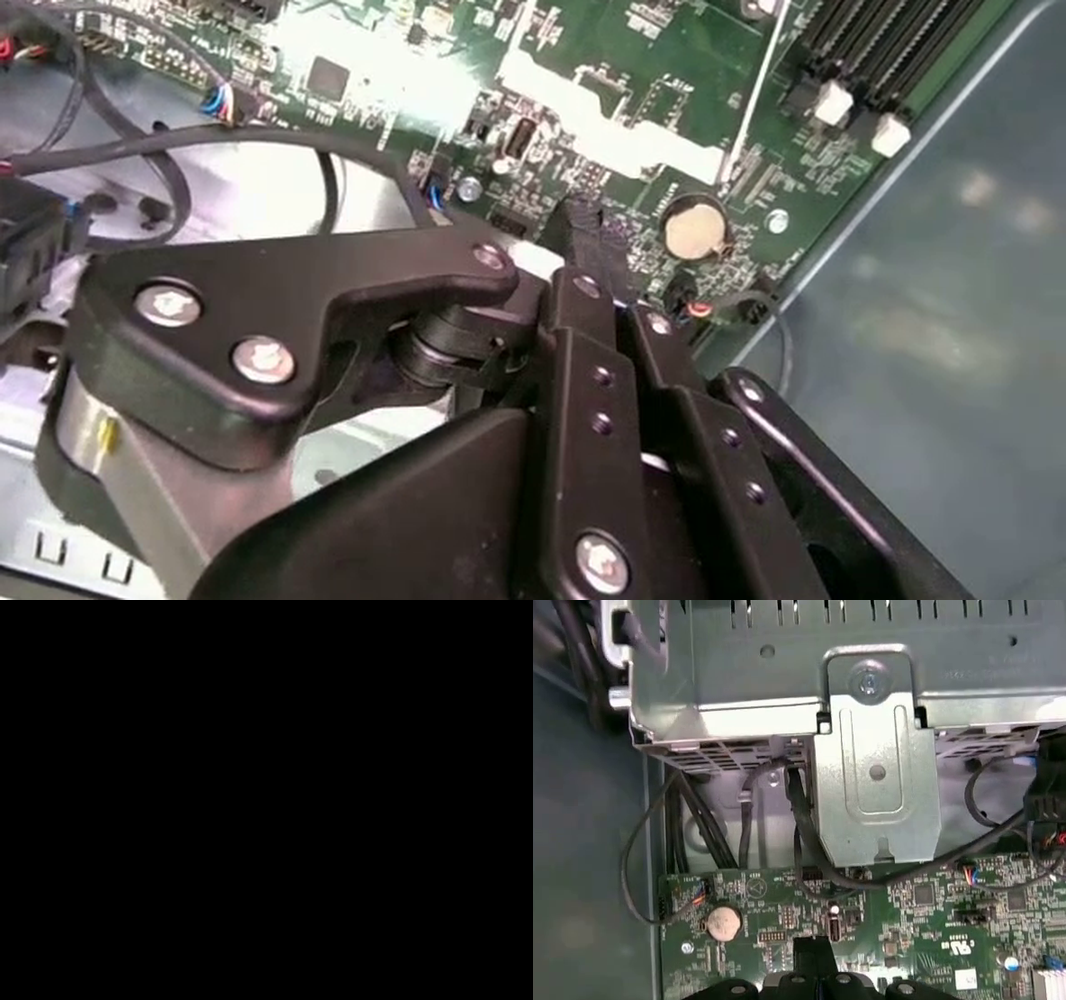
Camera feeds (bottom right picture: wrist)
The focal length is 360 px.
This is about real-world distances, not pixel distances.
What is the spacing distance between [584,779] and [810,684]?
104mm

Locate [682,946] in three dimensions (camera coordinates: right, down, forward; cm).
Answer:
(-7.0, 8.8, 21.2)

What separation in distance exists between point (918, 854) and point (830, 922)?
0.090 metres

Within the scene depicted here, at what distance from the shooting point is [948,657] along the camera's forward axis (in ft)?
0.477

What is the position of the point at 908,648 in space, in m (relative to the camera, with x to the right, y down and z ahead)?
(0.044, -0.061, 0.145)

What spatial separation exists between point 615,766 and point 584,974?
95 millimetres

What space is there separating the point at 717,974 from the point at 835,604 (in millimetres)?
208

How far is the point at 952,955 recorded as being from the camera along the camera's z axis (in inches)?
8.60

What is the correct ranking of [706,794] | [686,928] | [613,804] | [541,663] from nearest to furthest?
1. [541,663]
2. [613,804]
3. [686,928]
4. [706,794]

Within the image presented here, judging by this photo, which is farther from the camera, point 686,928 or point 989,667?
point 686,928

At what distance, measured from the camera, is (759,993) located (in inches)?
3.98

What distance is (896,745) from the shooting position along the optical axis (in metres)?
0.142

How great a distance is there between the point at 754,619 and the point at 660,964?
19.7 centimetres

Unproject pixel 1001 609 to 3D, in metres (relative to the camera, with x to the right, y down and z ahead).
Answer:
(0.082, -0.078, 0.147)

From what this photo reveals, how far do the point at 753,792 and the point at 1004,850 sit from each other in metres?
0.167

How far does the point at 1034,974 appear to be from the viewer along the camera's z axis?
0.217 metres

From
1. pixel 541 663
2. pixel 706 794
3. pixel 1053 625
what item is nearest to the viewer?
pixel 541 663

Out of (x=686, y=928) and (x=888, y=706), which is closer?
(x=888, y=706)

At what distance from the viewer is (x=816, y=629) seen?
14.5 centimetres

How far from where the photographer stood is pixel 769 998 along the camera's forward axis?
96 mm

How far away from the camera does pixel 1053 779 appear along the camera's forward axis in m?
0.165

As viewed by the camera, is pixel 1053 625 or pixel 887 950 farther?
pixel 887 950

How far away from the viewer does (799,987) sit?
0.320ft
